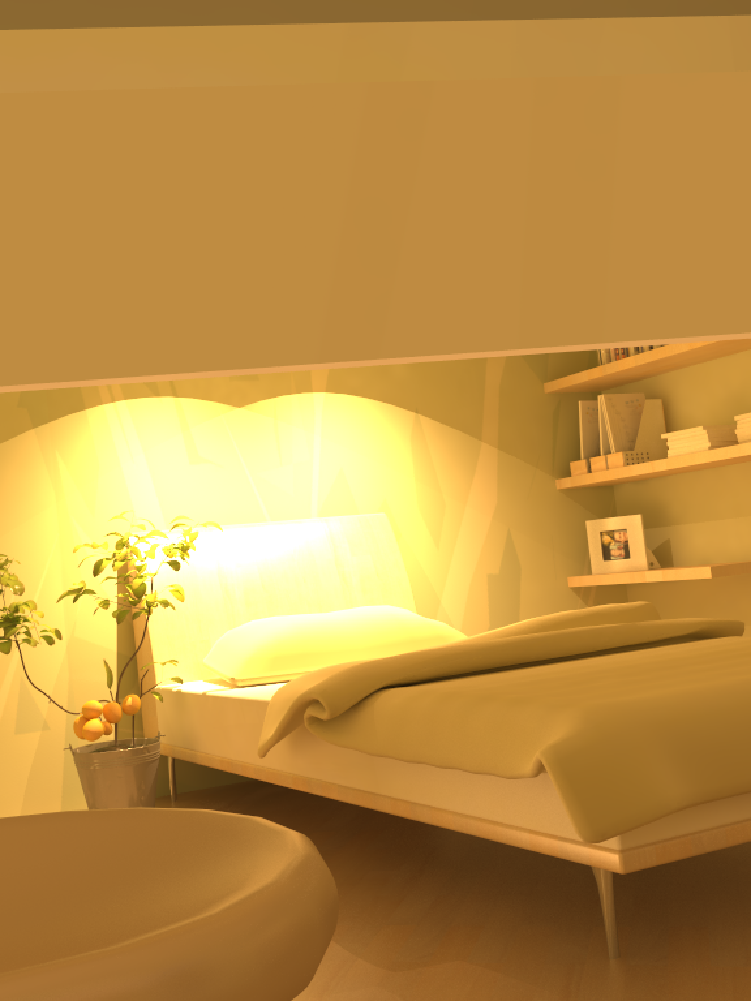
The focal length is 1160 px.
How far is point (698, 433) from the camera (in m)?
4.159
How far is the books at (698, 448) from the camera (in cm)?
416.7
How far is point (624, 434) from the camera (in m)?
4.508
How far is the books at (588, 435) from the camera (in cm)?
469.0
